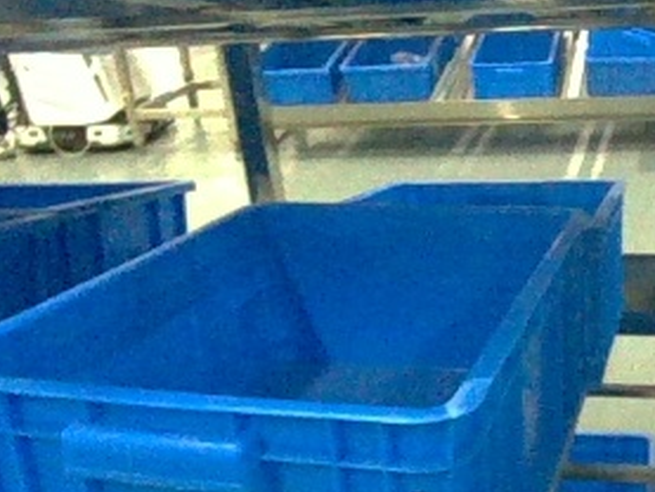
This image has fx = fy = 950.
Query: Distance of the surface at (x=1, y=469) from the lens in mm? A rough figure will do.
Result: 551
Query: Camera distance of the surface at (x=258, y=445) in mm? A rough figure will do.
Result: 471
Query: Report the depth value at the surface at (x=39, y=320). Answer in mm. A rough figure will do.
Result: 646
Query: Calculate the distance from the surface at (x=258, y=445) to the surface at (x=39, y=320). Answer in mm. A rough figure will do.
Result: 235
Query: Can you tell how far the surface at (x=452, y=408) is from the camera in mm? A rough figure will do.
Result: 442
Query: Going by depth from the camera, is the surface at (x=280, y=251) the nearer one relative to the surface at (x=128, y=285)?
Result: no
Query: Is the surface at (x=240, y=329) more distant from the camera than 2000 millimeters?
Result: no
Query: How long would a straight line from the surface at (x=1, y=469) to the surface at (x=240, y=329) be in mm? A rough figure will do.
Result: 352
